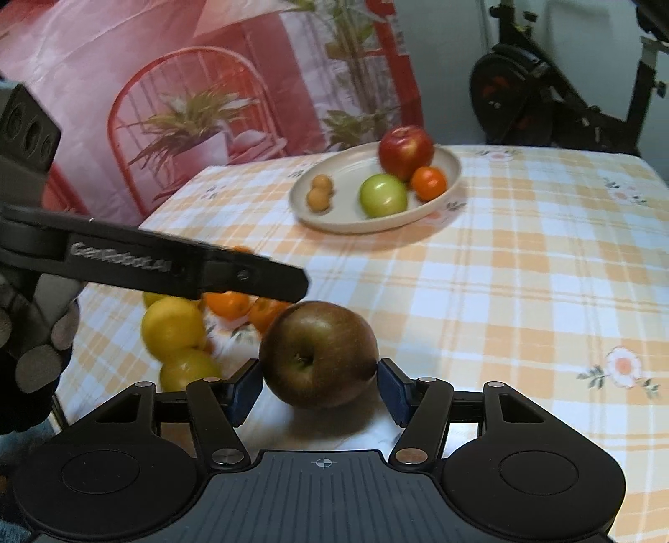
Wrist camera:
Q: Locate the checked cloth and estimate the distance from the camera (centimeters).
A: (522, 292), 19.0 centimetres
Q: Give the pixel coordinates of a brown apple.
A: (322, 351)
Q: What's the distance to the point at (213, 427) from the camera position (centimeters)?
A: 6.8
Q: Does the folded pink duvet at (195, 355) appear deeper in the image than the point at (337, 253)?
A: no folded pink duvet in view
